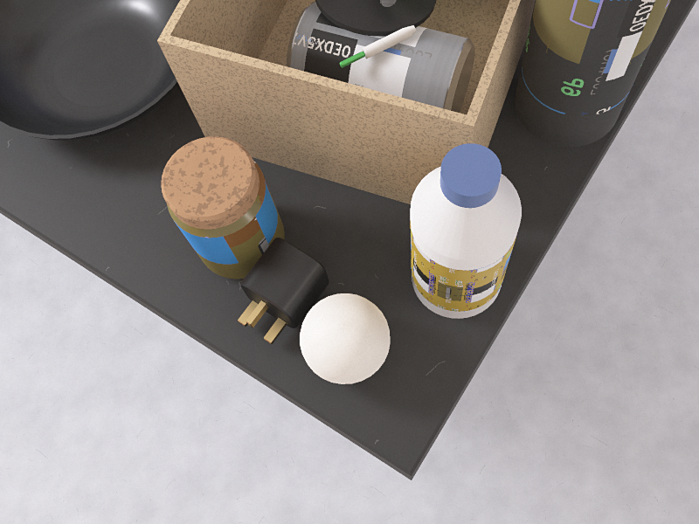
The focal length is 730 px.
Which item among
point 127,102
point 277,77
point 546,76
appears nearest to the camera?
point 277,77

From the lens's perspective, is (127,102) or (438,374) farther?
(127,102)

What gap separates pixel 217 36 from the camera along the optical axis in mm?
506

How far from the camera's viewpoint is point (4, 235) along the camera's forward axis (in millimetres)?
1343

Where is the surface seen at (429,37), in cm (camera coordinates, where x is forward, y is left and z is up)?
(49.6, -5.4, 15.1)

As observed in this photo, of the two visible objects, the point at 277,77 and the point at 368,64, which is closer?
the point at 277,77

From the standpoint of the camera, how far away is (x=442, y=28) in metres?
0.577

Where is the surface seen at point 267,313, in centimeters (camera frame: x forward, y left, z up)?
(50.3, 5.6, -3.5)

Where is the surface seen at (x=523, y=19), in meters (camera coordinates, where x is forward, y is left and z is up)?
(0.496, -0.118, 0.164)

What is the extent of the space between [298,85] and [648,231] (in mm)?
967

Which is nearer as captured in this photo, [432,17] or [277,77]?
[277,77]

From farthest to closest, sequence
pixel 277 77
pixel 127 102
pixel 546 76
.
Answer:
1. pixel 127 102
2. pixel 546 76
3. pixel 277 77

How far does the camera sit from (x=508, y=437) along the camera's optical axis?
113.1 cm

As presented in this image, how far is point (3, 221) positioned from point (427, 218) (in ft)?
3.861

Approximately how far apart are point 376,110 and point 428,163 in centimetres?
5.5

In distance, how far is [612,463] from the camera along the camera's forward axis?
3.622ft

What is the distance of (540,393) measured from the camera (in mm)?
1152

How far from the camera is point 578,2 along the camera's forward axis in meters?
0.405

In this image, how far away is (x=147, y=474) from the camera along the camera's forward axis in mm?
1157

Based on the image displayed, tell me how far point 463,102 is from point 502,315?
0.550 ft

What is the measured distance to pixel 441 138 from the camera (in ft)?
1.410

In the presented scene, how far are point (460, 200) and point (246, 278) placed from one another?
16.6cm

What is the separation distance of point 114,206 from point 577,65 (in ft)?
1.107
